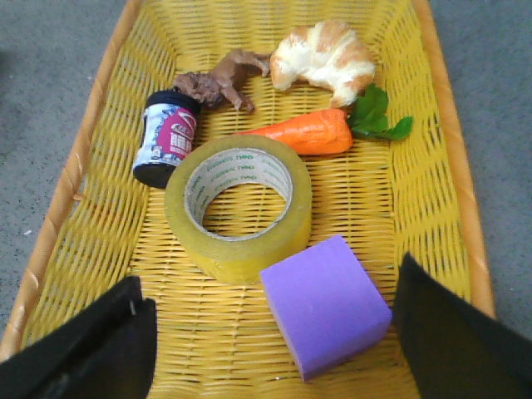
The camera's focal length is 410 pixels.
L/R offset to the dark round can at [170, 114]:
left by 8.3 cm
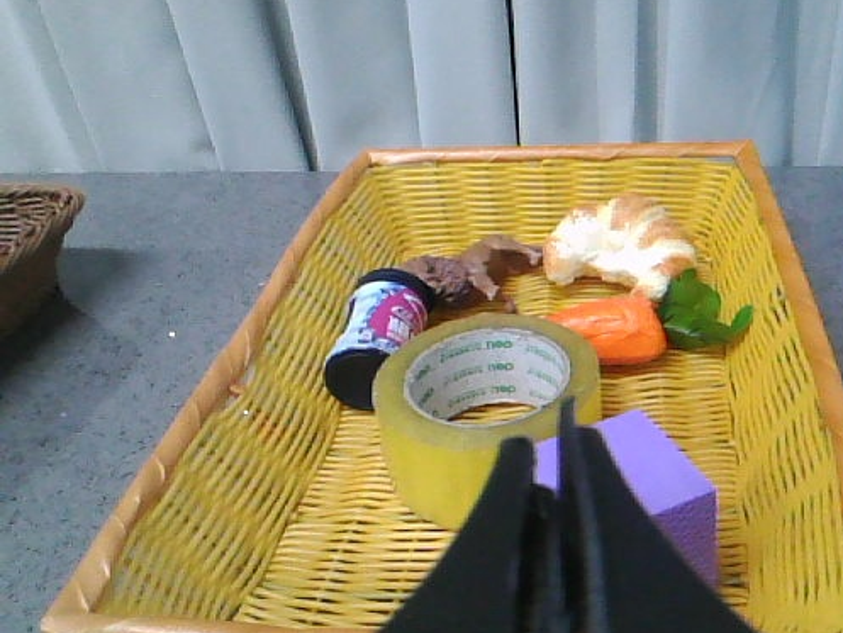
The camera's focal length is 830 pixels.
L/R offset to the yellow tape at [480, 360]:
left by 3.6 cm
